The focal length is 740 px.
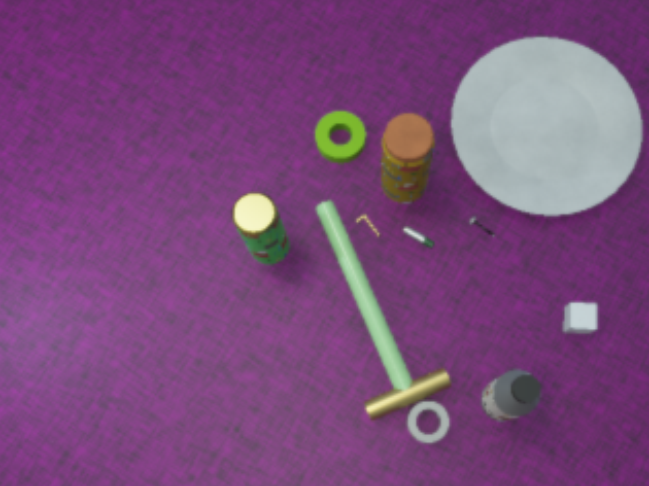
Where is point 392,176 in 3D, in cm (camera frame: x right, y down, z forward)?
(8.5, -8.2, 92.2)

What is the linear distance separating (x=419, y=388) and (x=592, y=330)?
23.5 cm

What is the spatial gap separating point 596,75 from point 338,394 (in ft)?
1.861

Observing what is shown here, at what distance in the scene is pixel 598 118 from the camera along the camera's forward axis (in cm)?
101.7

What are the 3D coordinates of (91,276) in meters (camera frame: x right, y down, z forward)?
(-0.303, 0.047, 0.999)

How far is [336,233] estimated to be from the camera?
96.9cm

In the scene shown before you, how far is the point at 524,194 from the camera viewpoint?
3.225 ft

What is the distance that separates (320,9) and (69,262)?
0.496 m

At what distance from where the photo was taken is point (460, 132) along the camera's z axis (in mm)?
1011

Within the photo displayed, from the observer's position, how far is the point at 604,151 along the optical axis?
999mm

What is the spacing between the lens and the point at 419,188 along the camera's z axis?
3.145ft

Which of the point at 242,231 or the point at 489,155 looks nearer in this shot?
the point at 242,231

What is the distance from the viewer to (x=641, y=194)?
98.6 centimetres

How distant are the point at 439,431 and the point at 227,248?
36.8 cm

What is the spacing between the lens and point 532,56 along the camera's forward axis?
1041 mm
